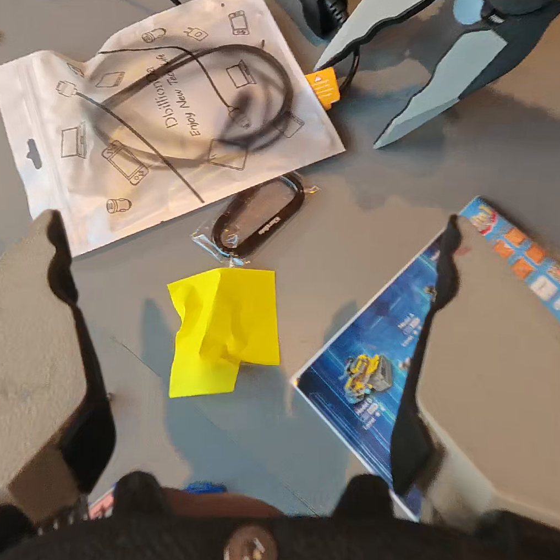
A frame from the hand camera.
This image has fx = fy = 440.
Query: Depth reading at point column 215, row 116? No need to be exact. Say it as you would aloud.
Result: Twelve inches
Query: Point column 431, row 218 or point column 50, row 252, which one's closer?
Result: Point column 50, row 252
Query: For this image, determine the depth of point column 144, row 417. No need to be exact. Say it as you would aloud.
Result: Fourteen inches
